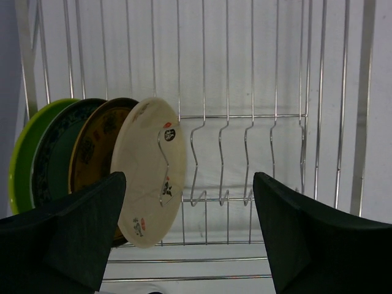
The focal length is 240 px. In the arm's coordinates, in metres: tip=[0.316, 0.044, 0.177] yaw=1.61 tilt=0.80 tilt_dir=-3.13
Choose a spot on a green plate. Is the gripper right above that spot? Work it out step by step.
Green plate: at (23, 153)
Where the gripper would land: (190, 151)
Error right in the picture ≈ -0.118 m
Error up in the picture ≈ 0.014 m
Picture right, in the arm's axes = (cos(yaw), sin(yaw)) = (cos(1.61), sin(1.61)) = (-0.039, 0.999)
Picture up, in the arm's axes = (-sin(yaw), cos(yaw)) = (-0.999, -0.039)
Move = error right × picture right + error up × picture up = -0.118 × (-0.039, 0.999) + 0.014 × (-0.999, -0.039) = (-0.009, -0.118) m
Goal = tip + move = (0.316, 0.044) + (-0.009, -0.118) = (0.307, -0.074) m
Length of the move = √((-0.009)² + (-0.118)²) = 0.118 m
Lined up (within 0.02 m)? 0.118 ≥ 0.02, so no
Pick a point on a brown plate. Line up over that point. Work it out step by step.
Brown plate: at (92, 144)
Where the gripper would land: (190, 151)
Error right in the picture ≈ -0.081 m
Error up in the picture ≈ 0.018 m
Picture right, in the arm's axes = (cos(yaw), sin(yaw)) = (cos(1.61), sin(1.61)) = (-0.039, 0.999)
Picture up, in the arm's axes = (-sin(yaw), cos(yaw)) = (-0.999, -0.039)
Move = error right × picture right + error up × picture up = -0.081 × (-0.039, 0.999) + 0.018 × (-0.999, -0.039) = (-0.015, -0.082) m
Goal = tip + move = (0.316, 0.044) + (-0.015, -0.082) = (0.301, -0.038) m
Length of the move = √((-0.015)² + (-0.082)²) = 0.083 m
Lined up before moving (within 0.02 m)? 0.083 ≥ 0.02, so no
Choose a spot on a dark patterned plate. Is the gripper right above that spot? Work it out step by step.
Dark patterned plate: at (53, 153)
Where the gripper would land: (190, 151)
Error right in the picture ≈ -0.109 m
Error up in the picture ≈ 0.011 m
Picture right, in the arm's axes = (cos(yaw), sin(yaw)) = (cos(1.61), sin(1.61)) = (-0.039, 0.999)
Picture up, in the arm's axes = (-sin(yaw), cos(yaw)) = (-0.999, -0.039)
Move = error right × picture right + error up × picture up = -0.109 × (-0.039, 0.999) + 0.011 × (-0.999, -0.039) = (-0.007, -0.109) m
Goal = tip + move = (0.316, 0.044) + (-0.007, -0.109) = (0.309, -0.065) m
Length of the move = √((-0.007)² + (-0.109)²) = 0.109 m
Lined up (within 0.02 m)? 0.109 ≥ 0.02, so no
